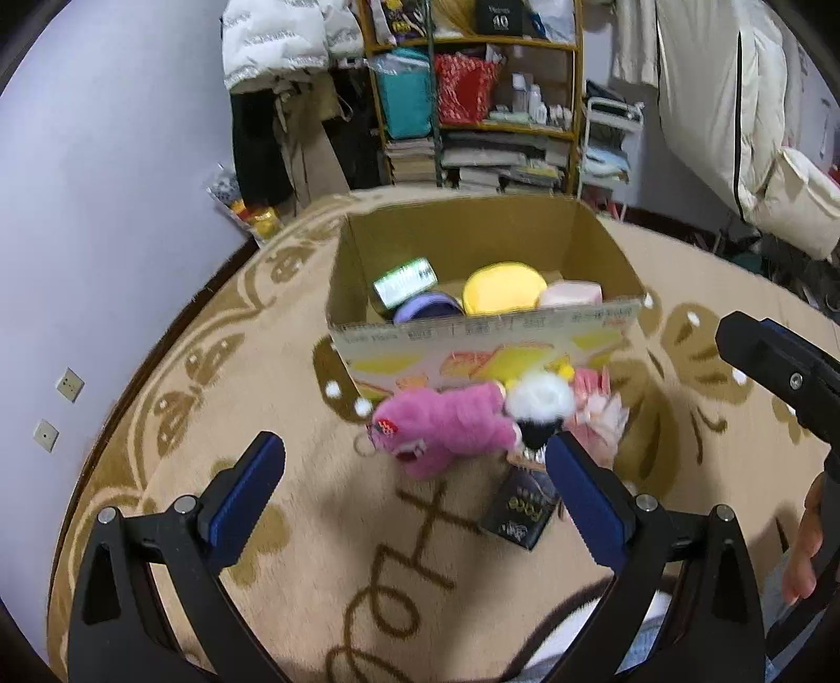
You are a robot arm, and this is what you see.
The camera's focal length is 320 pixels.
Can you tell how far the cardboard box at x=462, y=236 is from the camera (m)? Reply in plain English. Approximately 0.32 m.
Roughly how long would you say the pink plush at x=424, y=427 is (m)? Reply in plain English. It's 0.11 m long.
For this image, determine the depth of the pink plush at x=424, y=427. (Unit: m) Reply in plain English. 0.24 m from the camera.
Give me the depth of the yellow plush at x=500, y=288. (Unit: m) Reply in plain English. Depth: 0.31 m.
